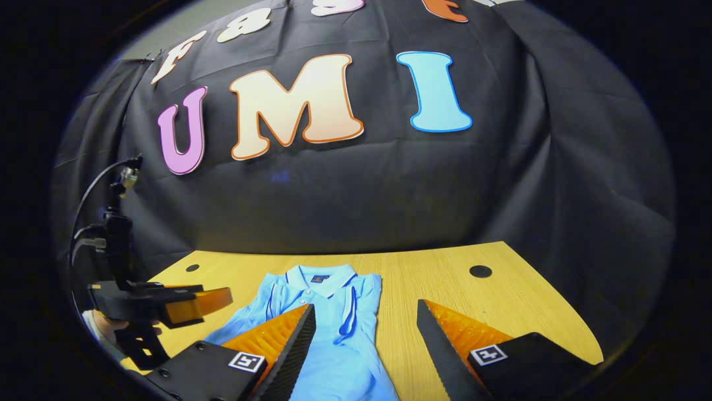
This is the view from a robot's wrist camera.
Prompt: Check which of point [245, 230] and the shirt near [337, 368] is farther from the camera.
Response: Point [245, 230]

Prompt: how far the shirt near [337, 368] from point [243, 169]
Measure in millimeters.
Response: 552 mm

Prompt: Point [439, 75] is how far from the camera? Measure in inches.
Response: 17.2 in

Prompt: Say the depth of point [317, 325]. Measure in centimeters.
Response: 29.7 cm

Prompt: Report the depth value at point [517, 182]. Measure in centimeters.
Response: 50.6 cm

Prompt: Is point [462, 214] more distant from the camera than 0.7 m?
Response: No

